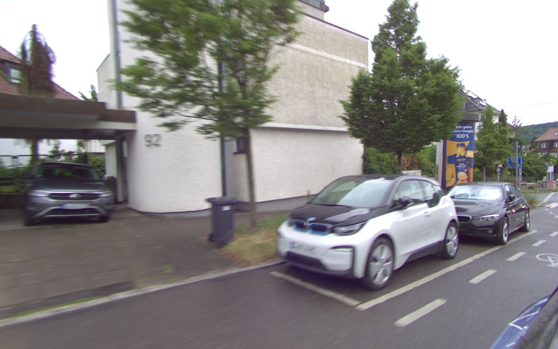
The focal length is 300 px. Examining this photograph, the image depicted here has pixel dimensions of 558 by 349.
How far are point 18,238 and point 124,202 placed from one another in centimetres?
504

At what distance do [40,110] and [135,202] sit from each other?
12.2 ft

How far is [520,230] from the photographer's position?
353 inches

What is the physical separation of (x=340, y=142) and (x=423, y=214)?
8.57 m

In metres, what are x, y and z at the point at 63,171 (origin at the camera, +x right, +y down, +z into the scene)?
(-6.69, -0.08, 9.34)

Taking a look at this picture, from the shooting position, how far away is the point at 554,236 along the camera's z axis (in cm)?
792

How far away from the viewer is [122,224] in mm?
7513

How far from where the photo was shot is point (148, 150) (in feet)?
29.1

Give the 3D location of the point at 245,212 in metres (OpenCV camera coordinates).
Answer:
(-1.10, 1.23, 10.16)

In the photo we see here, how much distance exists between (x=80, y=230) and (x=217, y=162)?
430 centimetres

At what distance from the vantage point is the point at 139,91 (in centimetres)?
531

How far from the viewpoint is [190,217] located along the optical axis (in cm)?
882

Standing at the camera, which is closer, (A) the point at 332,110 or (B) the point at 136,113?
(B) the point at 136,113

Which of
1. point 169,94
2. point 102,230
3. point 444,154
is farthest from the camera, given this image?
point 444,154

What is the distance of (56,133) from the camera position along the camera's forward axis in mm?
10407

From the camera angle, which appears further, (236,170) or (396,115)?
(236,170)

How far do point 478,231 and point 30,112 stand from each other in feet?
35.5

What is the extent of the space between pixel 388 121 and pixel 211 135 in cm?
606

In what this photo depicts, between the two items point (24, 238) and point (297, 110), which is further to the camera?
point (297, 110)

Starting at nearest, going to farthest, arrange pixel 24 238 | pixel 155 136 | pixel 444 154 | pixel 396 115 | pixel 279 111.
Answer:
pixel 24 238 → pixel 155 136 → pixel 396 115 → pixel 279 111 → pixel 444 154

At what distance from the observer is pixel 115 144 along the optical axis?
37.3 ft

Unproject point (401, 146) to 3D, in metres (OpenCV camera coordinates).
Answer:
(3.86, -0.85, 9.64)

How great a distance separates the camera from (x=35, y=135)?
10.1 metres
